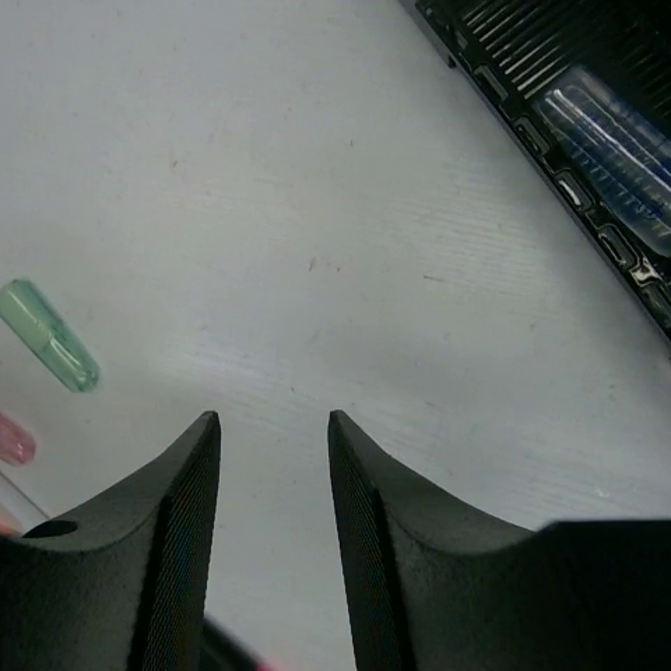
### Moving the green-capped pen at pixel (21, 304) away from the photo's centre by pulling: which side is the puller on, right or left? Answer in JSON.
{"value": "left"}

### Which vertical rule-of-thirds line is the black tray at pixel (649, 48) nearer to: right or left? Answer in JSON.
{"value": "right"}

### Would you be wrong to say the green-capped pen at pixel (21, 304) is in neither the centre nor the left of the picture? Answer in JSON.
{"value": "yes"}

